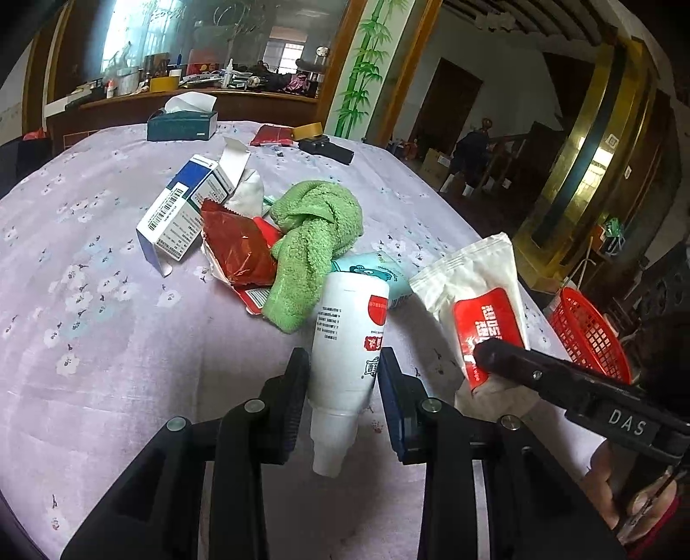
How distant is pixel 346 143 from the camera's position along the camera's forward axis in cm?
62.9

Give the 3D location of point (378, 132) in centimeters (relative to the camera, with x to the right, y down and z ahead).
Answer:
(13.4, -58.8, 88.6)

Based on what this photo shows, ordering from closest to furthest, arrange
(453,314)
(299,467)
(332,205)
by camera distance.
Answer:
(299,467) < (453,314) < (332,205)

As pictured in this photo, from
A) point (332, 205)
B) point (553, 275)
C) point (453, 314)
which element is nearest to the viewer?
point (453, 314)

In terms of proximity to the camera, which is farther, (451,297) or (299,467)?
(451,297)

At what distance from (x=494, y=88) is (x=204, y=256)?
18.553 ft

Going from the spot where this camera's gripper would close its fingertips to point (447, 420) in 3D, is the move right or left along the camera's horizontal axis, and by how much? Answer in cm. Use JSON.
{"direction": "right", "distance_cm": 3.2}

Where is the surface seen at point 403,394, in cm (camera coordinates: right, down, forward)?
(2.1, 3.7, 8.5)

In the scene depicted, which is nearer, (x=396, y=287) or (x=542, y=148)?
(x=396, y=287)

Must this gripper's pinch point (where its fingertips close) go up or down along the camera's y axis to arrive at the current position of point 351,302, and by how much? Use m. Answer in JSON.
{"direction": "up", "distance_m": 0.029}

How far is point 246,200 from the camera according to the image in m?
0.206

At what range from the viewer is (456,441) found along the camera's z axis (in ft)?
0.197

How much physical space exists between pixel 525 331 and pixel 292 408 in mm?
131

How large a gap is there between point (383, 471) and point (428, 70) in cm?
502.3

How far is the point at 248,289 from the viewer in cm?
16.8

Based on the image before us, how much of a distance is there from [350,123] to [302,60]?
0.344 metres

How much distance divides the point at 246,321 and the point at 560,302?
0.402m

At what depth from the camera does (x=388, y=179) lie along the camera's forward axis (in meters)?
0.481

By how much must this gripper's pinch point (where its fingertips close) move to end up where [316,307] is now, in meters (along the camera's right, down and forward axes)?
(-0.019, -0.020, 0.060)

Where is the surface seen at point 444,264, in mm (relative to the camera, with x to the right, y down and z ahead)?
(65, -14, 161)

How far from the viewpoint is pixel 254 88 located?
637 millimetres

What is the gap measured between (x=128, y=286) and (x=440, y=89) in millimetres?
5073

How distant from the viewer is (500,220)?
2.374 m

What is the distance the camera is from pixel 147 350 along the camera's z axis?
0.128 m

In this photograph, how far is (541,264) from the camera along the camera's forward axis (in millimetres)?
1567

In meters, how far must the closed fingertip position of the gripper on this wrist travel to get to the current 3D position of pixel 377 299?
0.040

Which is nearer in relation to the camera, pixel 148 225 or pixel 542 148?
pixel 148 225
